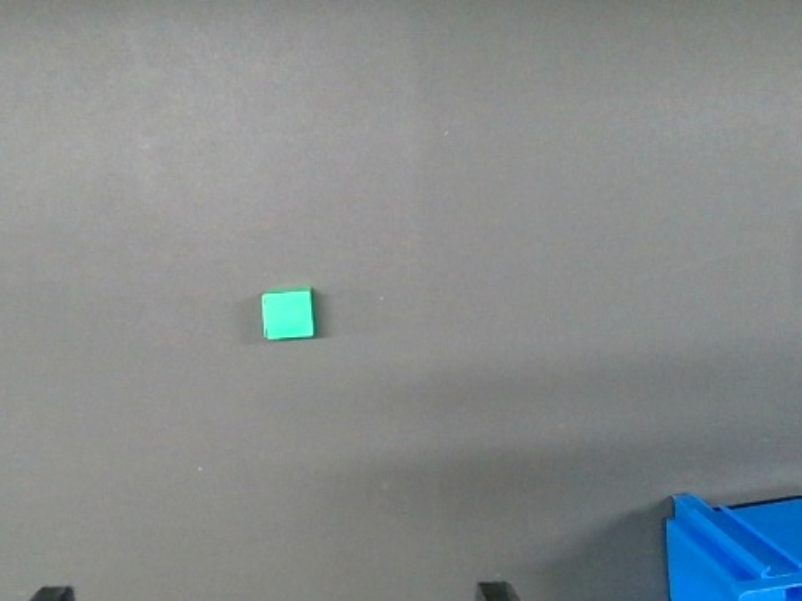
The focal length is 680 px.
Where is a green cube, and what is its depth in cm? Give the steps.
Location: (287, 308)
Edge pixels: (262, 316), (313, 313)
Apparent span = √((313 - 262)² + (316 - 313)²) = 51 px
Physical span ≈ 4.1 cm
Distance = focal length · physical span / apparent span = 680 · 4.1 / 51 = 54.7 cm
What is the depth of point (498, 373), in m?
0.565
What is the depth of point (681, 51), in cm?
50.9
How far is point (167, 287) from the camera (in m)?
0.556
